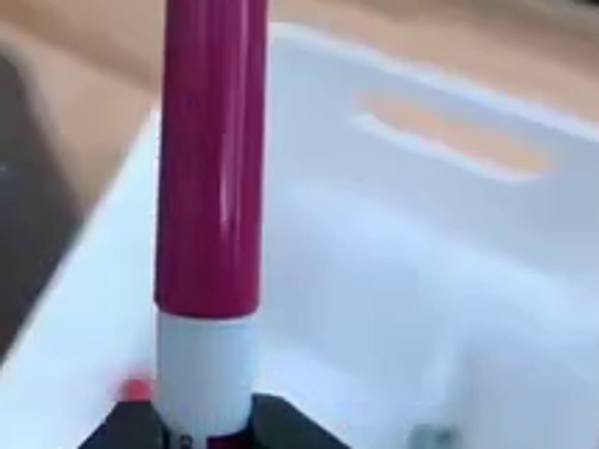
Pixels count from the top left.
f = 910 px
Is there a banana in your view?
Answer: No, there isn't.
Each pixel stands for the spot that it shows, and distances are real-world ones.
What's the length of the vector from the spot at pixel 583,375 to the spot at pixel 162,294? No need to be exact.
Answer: Roughly 21 centimetres in a straight line.
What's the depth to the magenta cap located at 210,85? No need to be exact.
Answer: 9 centimetres.
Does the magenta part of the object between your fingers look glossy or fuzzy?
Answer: Glossy
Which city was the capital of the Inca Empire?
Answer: The capital of the Inca Empire was Cusco.
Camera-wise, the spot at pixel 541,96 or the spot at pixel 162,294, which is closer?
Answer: Should be the spot at pixel 162,294.
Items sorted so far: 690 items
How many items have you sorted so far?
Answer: 690 items
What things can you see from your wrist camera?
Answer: I can see a magenta and white pen-like object in dark gripper fingers, a white container with a slot-shaped handle, a tan surface, a dark object at the left, and small blurry red and grey-green spots.
